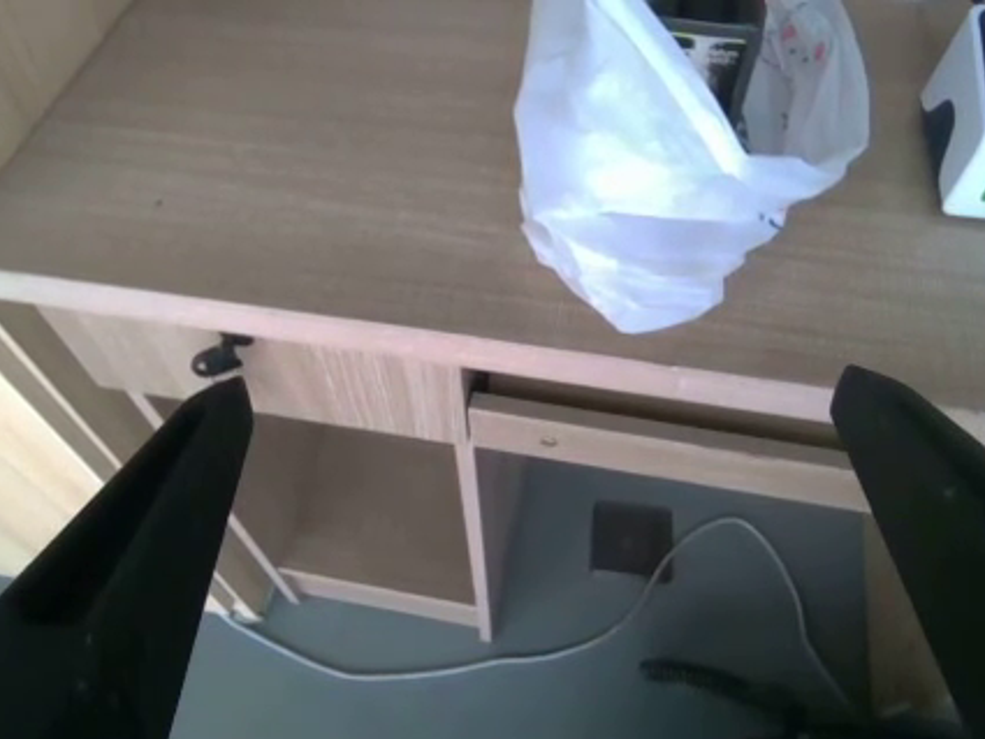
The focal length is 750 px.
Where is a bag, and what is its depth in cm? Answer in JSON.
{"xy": [677, 163], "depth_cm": 32.2}
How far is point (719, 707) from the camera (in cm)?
99.2
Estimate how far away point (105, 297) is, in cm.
45.5
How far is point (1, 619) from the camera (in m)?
0.079
